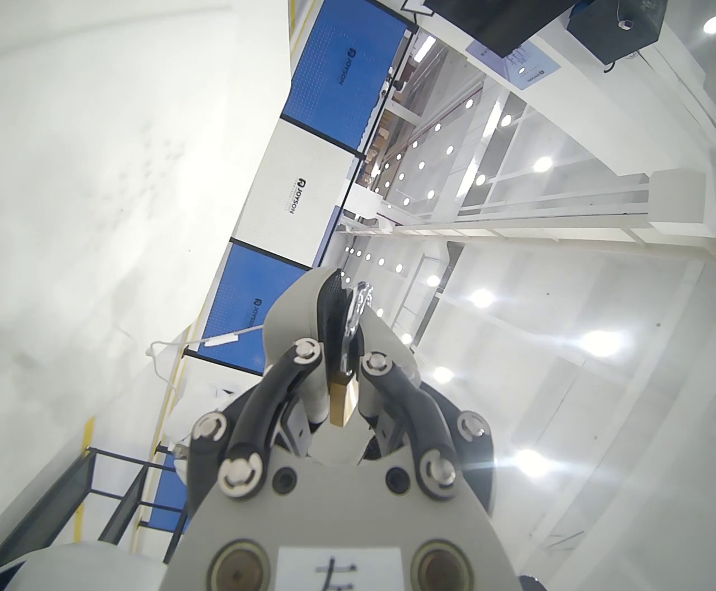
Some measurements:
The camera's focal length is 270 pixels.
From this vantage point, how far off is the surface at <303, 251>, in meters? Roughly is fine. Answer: I'd estimate 3.05 m.
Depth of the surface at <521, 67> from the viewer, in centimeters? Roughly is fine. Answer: About 258 cm from the camera.
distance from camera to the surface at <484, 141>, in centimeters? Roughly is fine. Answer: Maybe 704 cm.
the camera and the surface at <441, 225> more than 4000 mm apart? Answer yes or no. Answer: Yes
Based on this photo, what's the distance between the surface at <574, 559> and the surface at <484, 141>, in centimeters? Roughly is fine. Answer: It's about 956 cm.
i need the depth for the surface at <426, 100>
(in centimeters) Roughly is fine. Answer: That's 948 cm.
